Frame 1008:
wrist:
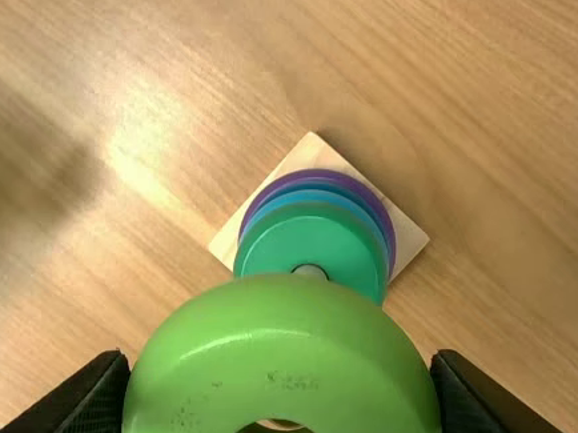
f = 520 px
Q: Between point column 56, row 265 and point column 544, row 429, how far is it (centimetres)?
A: 29.2 centimeters
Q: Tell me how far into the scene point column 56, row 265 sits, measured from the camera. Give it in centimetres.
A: 30.3 centimeters
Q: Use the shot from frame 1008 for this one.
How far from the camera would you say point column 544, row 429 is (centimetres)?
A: 6.5 centimeters
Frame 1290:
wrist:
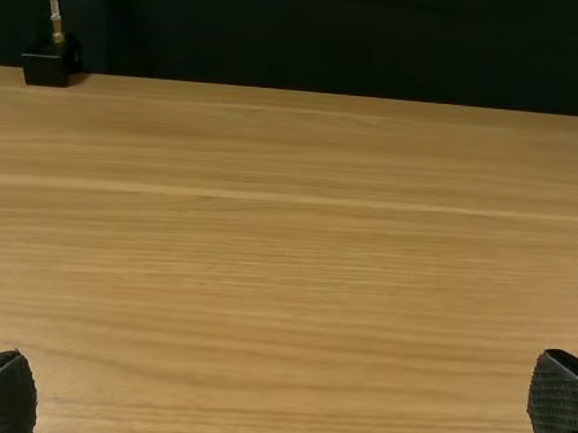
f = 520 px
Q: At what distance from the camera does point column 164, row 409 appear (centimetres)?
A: 25.8 centimeters
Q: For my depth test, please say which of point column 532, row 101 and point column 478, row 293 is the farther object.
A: point column 532, row 101
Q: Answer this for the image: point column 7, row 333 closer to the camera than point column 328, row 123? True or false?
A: true
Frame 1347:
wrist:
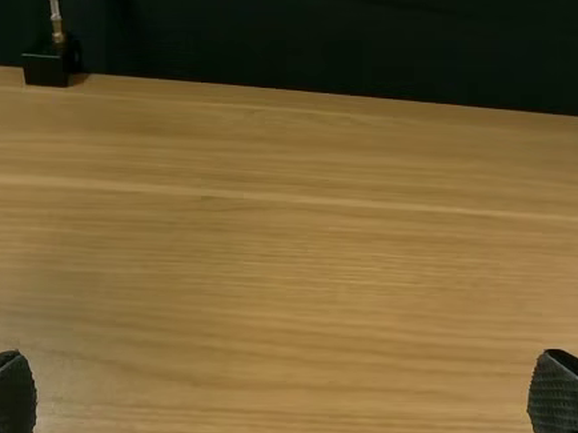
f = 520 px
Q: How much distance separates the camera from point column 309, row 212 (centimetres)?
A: 40.8 centimeters
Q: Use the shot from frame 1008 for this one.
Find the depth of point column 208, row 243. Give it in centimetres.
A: 29.5 centimeters
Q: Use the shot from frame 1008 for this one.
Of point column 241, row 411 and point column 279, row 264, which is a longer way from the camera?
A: point column 279, row 264
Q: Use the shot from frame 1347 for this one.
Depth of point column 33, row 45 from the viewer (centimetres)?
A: 55.9 centimeters
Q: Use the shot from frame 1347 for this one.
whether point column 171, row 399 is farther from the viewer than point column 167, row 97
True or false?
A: false
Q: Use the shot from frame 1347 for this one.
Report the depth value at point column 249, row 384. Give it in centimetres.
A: 27.5 centimeters
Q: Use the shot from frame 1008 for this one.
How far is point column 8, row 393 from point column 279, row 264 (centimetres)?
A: 22.8 centimeters
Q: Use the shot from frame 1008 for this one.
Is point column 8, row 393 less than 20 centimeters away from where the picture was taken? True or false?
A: false
